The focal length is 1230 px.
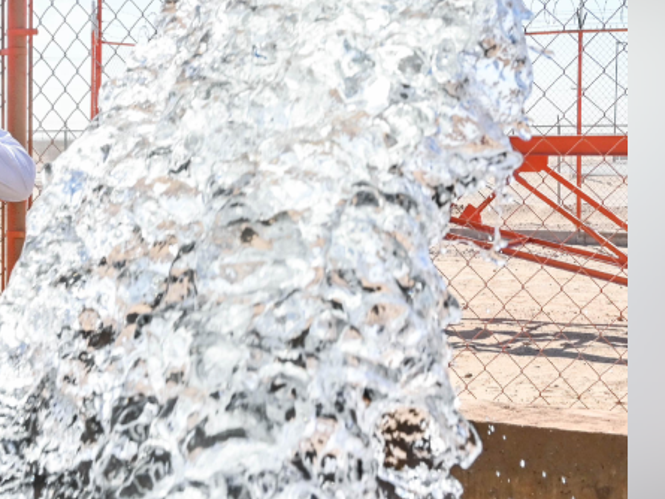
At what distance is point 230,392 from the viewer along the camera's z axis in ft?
5.80

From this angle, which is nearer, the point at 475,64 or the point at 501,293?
the point at 475,64

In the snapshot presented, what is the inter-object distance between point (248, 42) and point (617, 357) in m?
5.40

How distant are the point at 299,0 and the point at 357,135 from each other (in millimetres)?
284

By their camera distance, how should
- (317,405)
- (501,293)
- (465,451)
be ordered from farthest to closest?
(501,293) > (465,451) > (317,405)

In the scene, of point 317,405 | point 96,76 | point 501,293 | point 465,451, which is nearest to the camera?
point 317,405

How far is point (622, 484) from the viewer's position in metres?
2.12

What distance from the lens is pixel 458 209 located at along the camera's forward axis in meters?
2.33

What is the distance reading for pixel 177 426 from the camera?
1.78 m

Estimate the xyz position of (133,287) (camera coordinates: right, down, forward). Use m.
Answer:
(-0.32, 0.06, 2.00)

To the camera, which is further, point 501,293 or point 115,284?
point 501,293

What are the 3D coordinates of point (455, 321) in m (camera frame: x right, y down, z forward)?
(0.18, 0.11, 1.89)

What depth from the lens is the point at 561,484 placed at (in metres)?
2.14

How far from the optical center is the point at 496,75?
196 centimetres

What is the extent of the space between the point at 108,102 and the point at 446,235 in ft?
2.16

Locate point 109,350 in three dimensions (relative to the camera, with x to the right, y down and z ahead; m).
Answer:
(-0.36, 0.17, 1.99)

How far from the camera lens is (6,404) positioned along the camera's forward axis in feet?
6.61

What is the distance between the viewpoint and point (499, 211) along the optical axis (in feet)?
7.52

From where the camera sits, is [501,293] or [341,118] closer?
[341,118]

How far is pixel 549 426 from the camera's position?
84.9 inches

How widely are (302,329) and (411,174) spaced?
0.30m

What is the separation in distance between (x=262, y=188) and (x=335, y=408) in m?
0.35

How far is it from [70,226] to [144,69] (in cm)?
32
